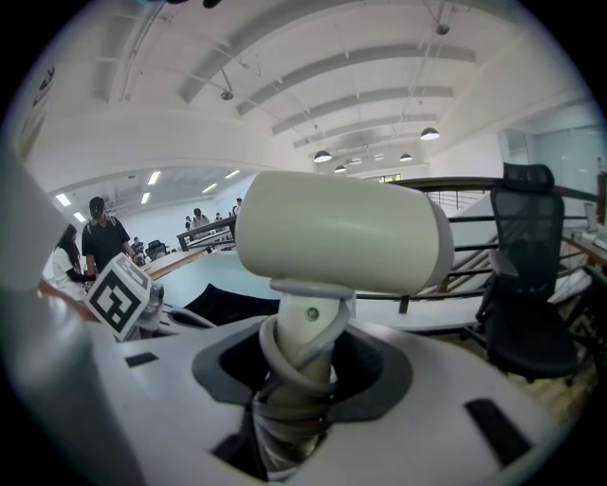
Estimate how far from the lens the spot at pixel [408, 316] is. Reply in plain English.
In this image, the depth of the spot at pixel [408, 316] is roughly 33.3 inches.
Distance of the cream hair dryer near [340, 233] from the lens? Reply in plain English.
The range from the camera to the cream hair dryer near [340, 233] is 2.6 inches.
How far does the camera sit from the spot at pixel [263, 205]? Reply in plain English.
The spot at pixel [263, 205] is at a depth of 2.7 inches.
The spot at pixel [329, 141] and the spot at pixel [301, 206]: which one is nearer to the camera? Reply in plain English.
Weighing the spot at pixel [329, 141] against the spot at pixel [301, 206] for camera distance, the nearer is the spot at pixel [301, 206].
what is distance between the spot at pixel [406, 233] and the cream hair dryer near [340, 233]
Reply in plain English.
The real-world distance between the spot at pixel [406, 233] and the cream hair dryer near [340, 233] is approximately 1.4 inches.
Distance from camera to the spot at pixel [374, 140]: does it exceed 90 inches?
yes
